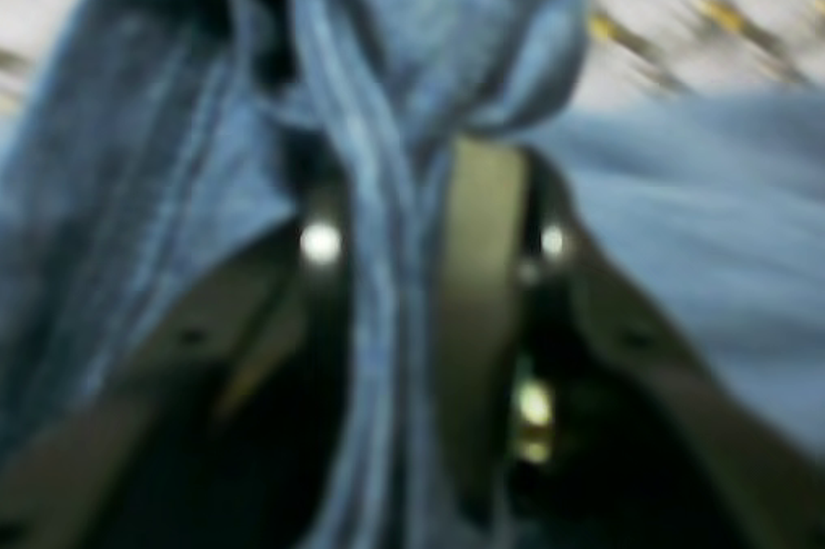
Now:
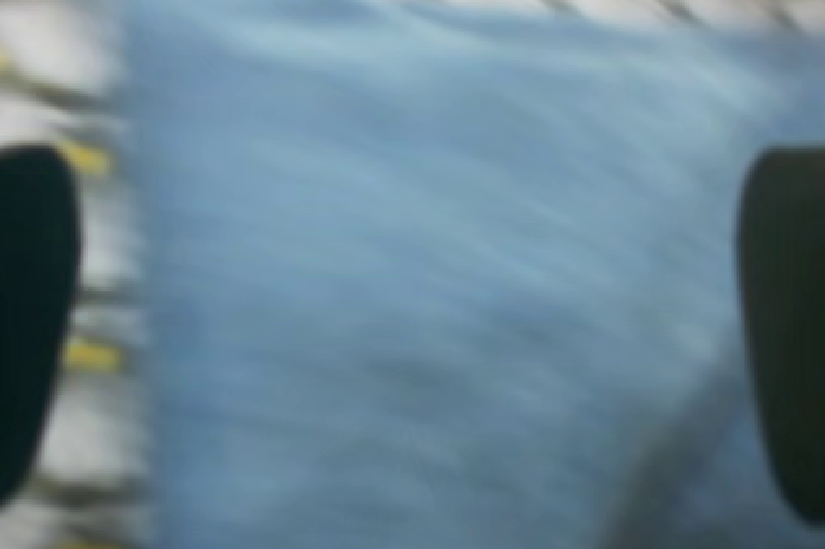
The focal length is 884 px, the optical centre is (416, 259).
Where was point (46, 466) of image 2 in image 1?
out of view
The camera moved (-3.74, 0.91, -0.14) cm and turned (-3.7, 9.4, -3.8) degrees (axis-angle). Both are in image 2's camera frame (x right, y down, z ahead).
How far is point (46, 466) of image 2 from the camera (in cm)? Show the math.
In image 1: out of view, so can't triangulate
Depth by eye ≈ 17.1 cm
